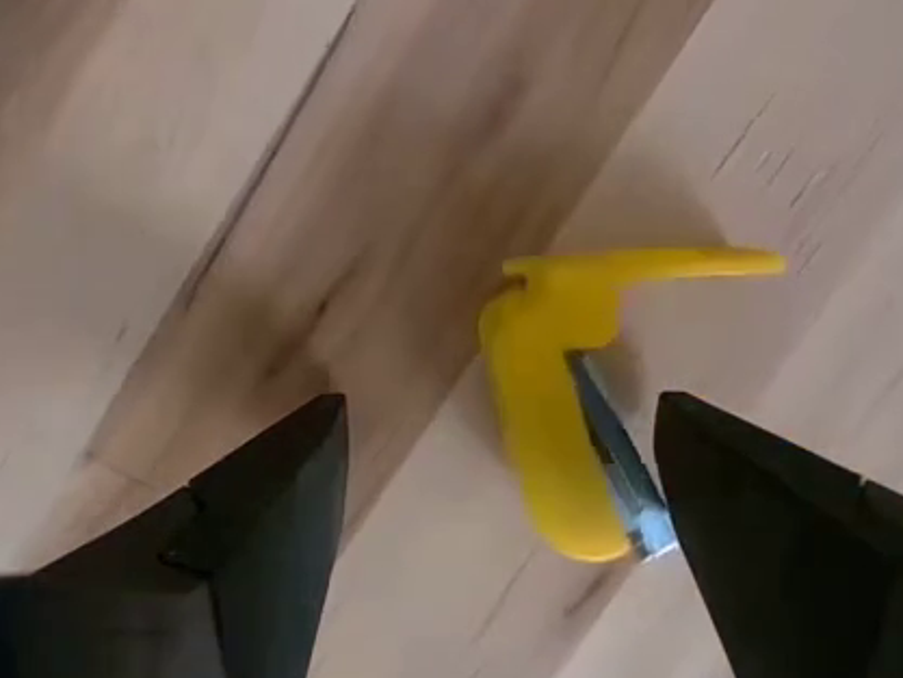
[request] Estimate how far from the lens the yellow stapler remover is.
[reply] Along the camera's viewing axis, the yellow stapler remover is 102mm out.
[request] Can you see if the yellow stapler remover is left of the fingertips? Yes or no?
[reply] No.
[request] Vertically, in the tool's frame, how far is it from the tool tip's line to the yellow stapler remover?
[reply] The vertical component of the yellow stapler remover's offset from the gripper axis, in the wrist image, is 9mm down.
